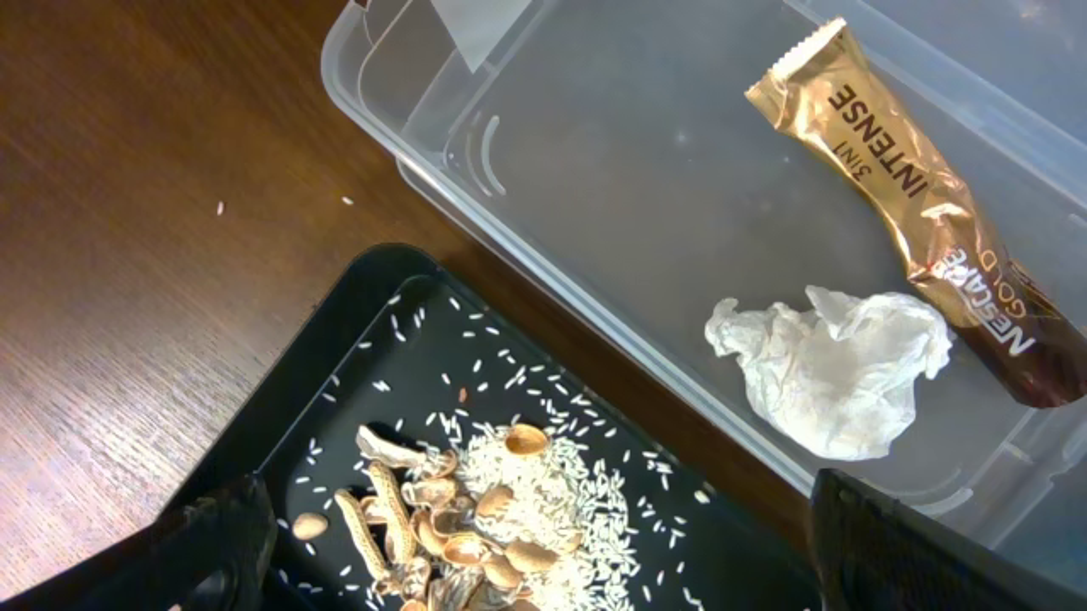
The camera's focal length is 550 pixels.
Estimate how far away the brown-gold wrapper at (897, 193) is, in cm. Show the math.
Actual size ≈ 18.2 cm
Edges: (789, 51), (1059, 405)
Size in the image = √((1059 - 789)² + (405 - 51)²) = 445 px
Distance from the camera = focal length × actual size / size in the image = 550 × 18.2 / 445 = 22.5 cm
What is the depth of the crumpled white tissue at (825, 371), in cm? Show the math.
Actual size ≈ 6.3 cm
Edges: (819, 455), (832, 291)
Size in the image = √((832 - 819)² + (455 - 291)²) = 165 px
Distance from the camera = focal length × actual size / size in the image = 550 × 6.3 / 165 = 21.0 cm
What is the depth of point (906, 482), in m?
0.247
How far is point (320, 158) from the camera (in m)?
0.286
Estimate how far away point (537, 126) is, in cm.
27.4
